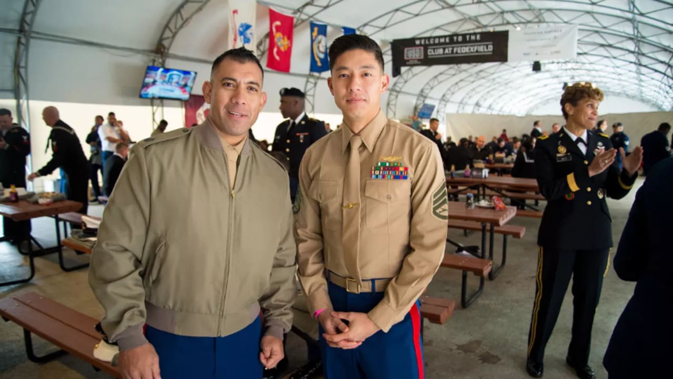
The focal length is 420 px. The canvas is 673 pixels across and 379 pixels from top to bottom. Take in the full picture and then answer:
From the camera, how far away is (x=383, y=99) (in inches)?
885

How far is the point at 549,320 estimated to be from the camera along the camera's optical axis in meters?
2.63

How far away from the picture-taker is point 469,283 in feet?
14.8

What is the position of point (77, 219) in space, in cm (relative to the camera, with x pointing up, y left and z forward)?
(-36, 313, 506)

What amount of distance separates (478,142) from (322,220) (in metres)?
11.9

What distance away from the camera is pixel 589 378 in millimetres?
2668

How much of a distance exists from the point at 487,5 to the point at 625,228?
16698 mm

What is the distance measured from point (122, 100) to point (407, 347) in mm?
11300

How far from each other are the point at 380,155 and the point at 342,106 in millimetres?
229

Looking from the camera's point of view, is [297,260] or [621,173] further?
[621,173]

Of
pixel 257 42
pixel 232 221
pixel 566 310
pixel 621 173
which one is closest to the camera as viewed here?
pixel 232 221

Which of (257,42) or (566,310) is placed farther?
(257,42)

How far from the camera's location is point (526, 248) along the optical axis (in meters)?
5.93

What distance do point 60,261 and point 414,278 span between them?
16.4 feet

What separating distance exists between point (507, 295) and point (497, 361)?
1.41 m

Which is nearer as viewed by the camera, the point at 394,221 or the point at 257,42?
the point at 394,221

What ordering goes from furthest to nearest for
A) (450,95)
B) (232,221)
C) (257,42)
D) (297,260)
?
1. (450,95)
2. (257,42)
3. (297,260)
4. (232,221)

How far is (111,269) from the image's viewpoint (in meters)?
1.28

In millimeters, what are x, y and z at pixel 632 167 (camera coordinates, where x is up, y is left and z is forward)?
(127, -1684, 2387)

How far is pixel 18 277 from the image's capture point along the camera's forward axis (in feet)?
15.3

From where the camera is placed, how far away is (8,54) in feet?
28.2

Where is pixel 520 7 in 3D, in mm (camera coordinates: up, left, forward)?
(6814, -6873, 15680)

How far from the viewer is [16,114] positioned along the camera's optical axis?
883 centimetres
